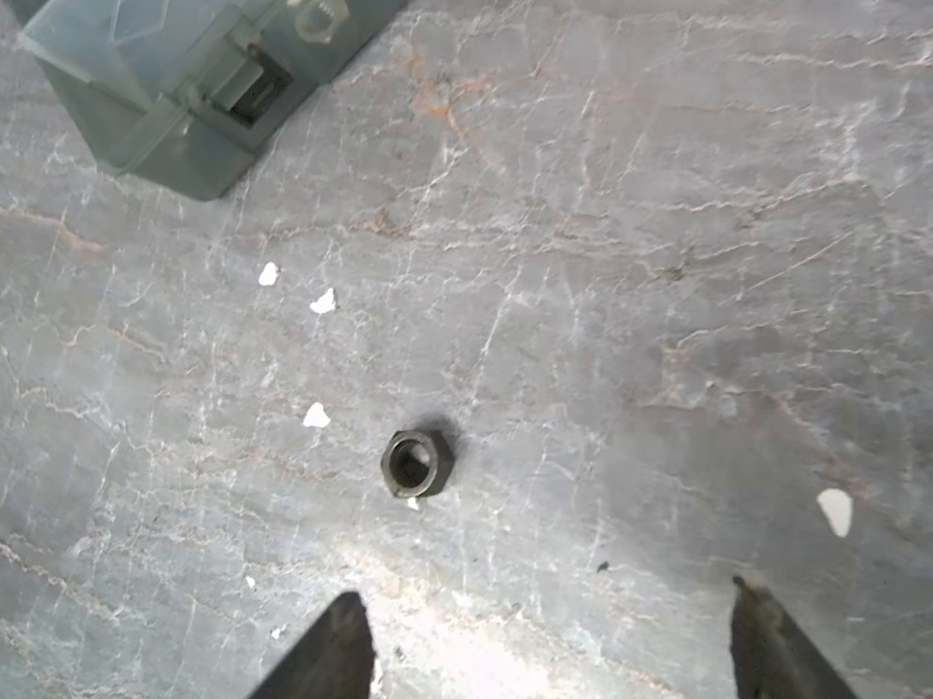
Looking at the image, how far left or right of the fingertips is the black hex nut at (415, 463) in cm? left 4.4
Can you tell how far the black hex nut at (415, 463) is from the camera in cm? 20.4
